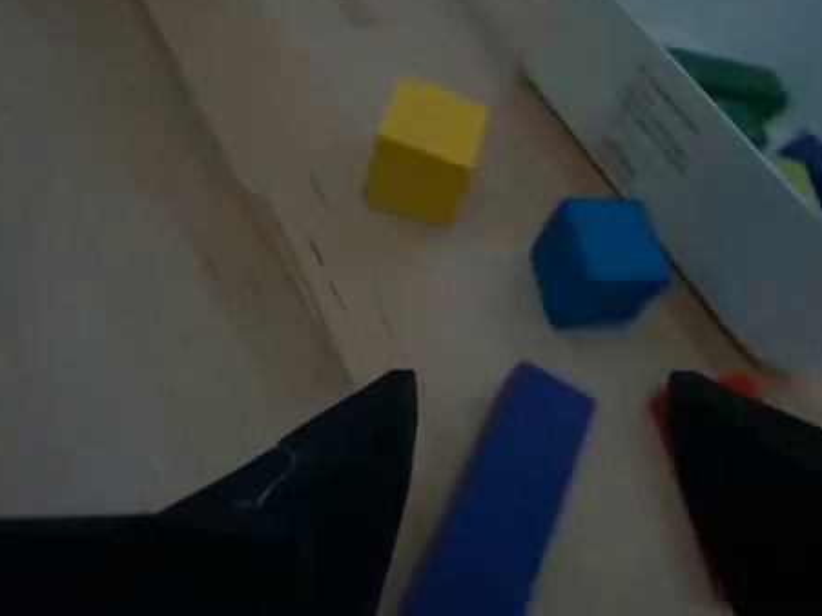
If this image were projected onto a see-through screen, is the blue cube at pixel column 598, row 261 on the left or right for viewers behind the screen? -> Left
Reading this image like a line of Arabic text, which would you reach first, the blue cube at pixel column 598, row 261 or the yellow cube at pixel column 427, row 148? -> The blue cube
